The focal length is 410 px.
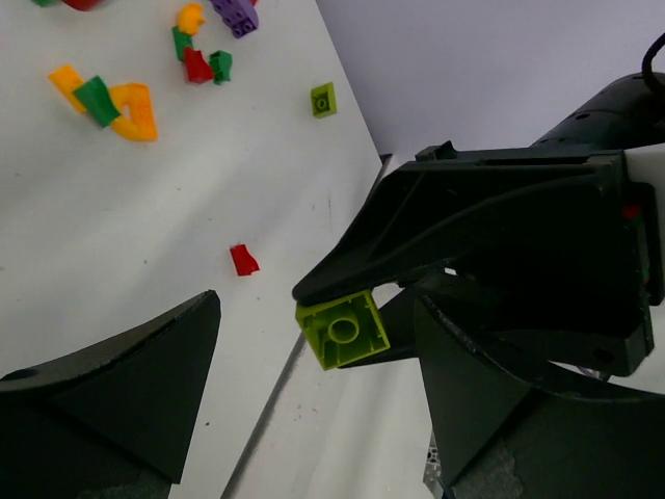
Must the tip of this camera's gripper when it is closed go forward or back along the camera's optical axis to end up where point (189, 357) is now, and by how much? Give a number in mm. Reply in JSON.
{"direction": "back", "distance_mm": 30}

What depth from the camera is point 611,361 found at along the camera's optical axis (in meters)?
0.14

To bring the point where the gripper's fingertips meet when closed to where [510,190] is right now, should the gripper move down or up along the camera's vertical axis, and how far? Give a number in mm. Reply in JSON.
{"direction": "up", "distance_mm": 39}

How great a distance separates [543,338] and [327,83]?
532 millimetres

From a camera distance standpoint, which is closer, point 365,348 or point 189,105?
point 365,348

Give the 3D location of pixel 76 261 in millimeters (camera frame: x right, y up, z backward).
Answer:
(-188, -7, -298)

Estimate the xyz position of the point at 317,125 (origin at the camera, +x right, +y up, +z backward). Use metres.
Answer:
(-0.021, 0.191, -0.612)

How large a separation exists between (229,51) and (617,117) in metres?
0.41

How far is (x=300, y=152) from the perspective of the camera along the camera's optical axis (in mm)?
566

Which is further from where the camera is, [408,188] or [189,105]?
[189,105]

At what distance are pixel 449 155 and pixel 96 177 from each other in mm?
273

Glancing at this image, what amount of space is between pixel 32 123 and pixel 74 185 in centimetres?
4.8

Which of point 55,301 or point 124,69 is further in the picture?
point 124,69

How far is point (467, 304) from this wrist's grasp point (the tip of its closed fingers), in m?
0.07

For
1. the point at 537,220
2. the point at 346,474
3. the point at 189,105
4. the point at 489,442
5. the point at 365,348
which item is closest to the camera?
the point at 489,442

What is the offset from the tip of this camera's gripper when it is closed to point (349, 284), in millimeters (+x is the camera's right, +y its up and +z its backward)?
(13, 5, -11)

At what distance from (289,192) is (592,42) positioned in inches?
19.91

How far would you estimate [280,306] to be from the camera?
0.49m

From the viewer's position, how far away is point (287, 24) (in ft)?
1.87

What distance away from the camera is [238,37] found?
47.7 centimetres

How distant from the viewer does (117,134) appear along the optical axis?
1.102 feet

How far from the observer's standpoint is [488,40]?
25.26 inches

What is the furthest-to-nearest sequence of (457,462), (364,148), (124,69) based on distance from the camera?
(364,148), (124,69), (457,462)

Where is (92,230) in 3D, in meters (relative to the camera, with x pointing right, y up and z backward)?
(-0.183, 0.017, -0.310)

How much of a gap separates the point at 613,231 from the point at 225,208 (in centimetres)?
37.3

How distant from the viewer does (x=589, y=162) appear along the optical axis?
0.413 ft

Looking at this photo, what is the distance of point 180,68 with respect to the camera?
1.308ft
